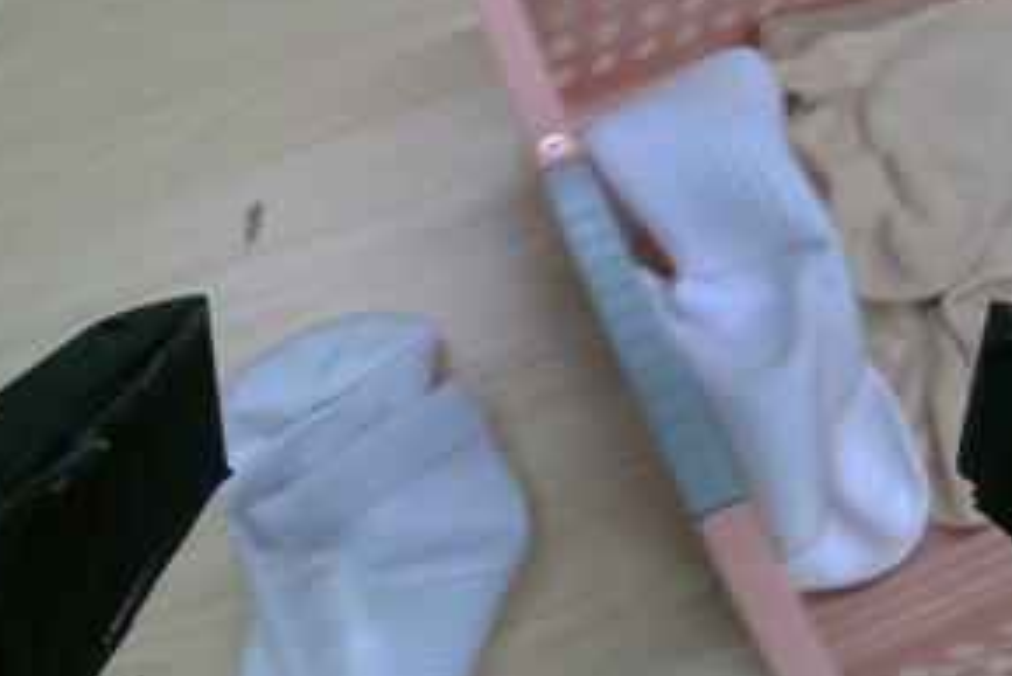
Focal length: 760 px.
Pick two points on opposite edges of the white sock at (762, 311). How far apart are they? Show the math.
Physical size ≈ 14.1 cm
Edges: (669, 82), (869, 575)
Apparent size = √((869 − 669)² + (575 − 82)²) = 532 px
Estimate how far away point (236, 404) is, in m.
0.221
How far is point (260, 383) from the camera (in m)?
0.223
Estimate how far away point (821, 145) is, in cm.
23.7
